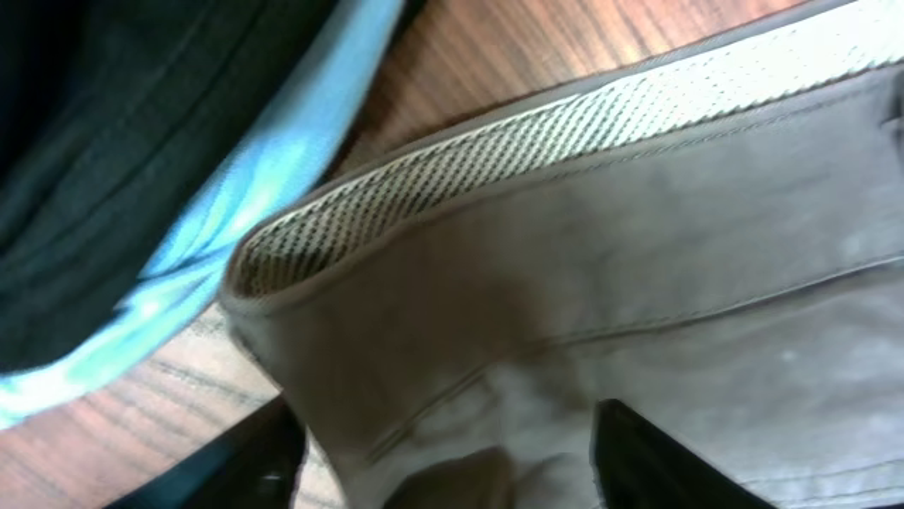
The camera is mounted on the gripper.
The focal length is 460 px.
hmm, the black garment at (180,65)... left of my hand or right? Left.
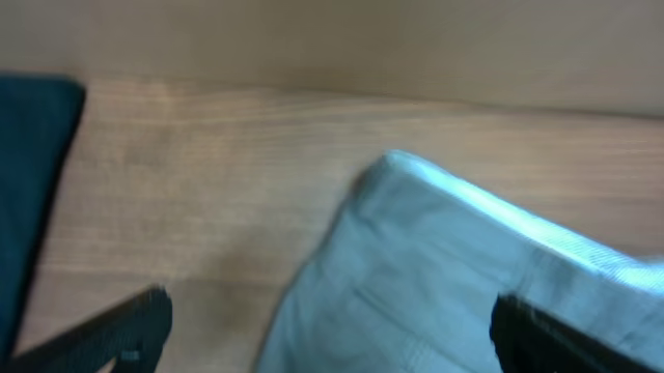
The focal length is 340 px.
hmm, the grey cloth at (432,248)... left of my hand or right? Right.
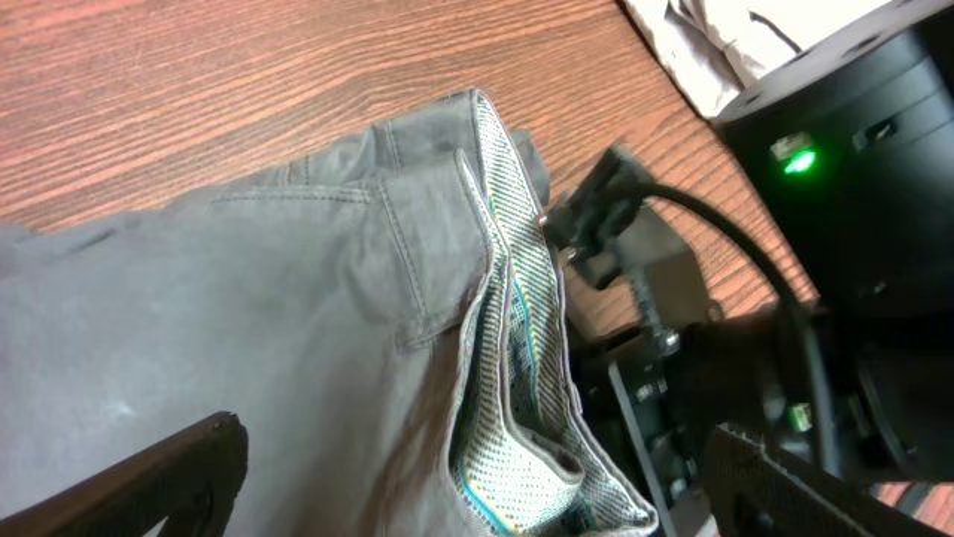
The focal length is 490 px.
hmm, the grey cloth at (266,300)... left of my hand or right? Left.
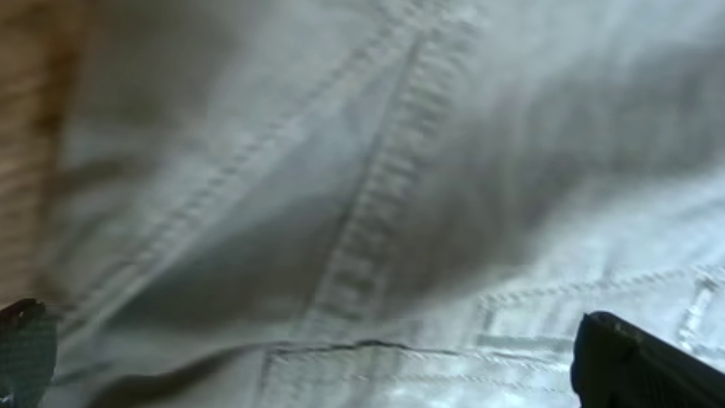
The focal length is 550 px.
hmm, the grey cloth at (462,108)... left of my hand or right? Right.
